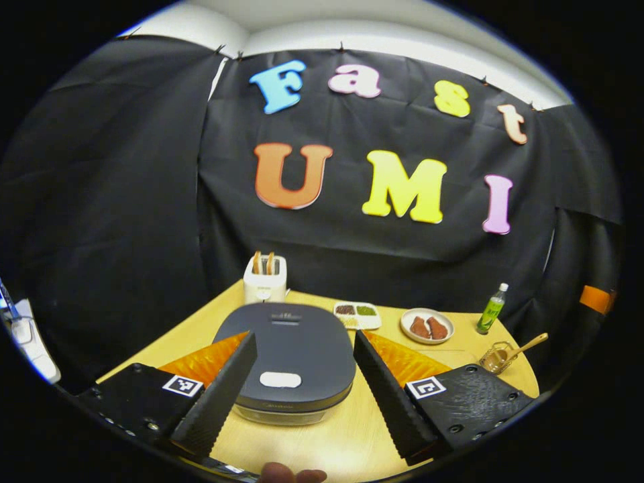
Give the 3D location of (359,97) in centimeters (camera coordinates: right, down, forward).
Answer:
(16.5, -67.8, 69.0)

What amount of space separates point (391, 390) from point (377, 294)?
81.8 cm

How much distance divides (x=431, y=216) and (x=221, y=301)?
2.800 ft

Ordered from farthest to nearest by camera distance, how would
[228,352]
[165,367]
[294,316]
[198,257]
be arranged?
[198,257] → [294,316] → [228,352] → [165,367]

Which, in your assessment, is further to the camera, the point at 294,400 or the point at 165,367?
the point at 294,400

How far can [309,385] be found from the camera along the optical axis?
7.57 inches

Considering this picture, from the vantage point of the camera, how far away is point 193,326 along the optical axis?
0.47 m

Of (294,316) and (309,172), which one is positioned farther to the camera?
(309,172)

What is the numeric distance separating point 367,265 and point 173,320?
36.00 inches

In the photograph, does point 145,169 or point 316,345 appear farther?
point 145,169

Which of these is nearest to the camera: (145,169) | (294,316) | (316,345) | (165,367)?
(165,367)

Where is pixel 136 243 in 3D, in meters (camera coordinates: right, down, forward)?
(-0.681, 0.003, 0.570)

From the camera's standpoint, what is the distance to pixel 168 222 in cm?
69.4

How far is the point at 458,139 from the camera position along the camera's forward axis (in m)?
0.68

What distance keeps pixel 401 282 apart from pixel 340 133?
722 mm

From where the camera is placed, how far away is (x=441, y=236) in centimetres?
77.3

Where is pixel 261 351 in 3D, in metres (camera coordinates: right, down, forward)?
(-0.078, 0.165, 0.242)

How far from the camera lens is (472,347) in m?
0.46

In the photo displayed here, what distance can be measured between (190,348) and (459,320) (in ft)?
2.82

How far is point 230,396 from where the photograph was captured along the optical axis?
7.7cm

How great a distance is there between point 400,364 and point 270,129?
948mm

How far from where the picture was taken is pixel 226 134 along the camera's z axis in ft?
2.49

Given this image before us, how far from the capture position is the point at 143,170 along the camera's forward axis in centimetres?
53.2
